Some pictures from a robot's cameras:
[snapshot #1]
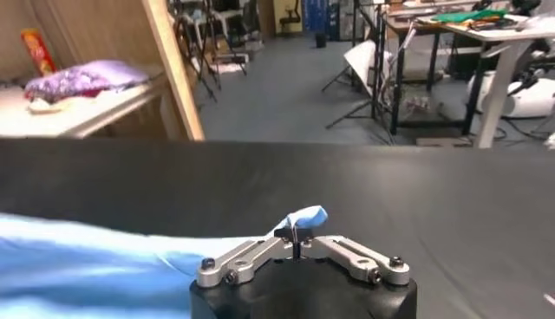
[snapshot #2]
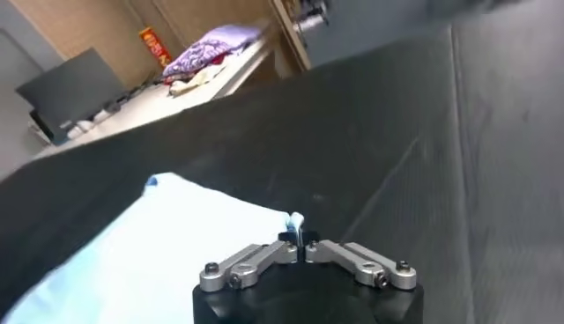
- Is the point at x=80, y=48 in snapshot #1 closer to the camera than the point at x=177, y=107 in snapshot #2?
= no
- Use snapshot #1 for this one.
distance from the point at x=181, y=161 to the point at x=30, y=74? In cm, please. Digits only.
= 145
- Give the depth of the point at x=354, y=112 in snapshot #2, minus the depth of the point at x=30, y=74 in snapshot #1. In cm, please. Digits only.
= -106
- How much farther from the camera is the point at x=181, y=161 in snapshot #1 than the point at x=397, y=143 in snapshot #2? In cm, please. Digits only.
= 23
